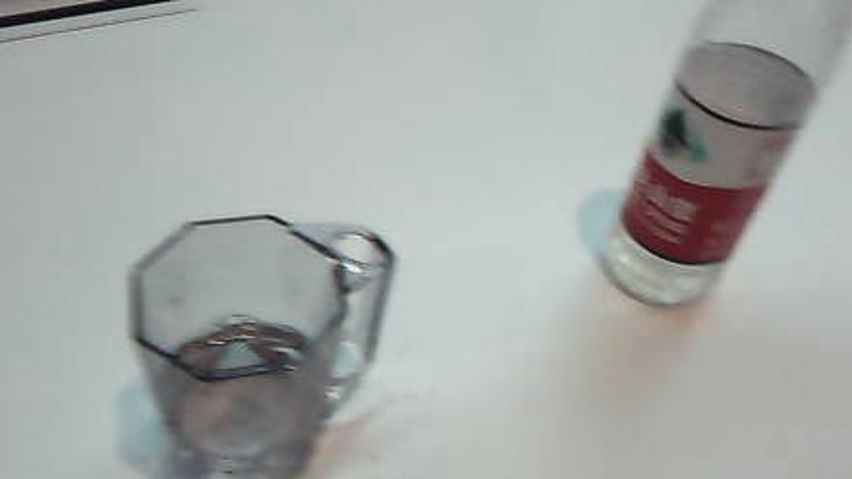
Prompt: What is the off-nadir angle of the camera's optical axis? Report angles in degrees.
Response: 44

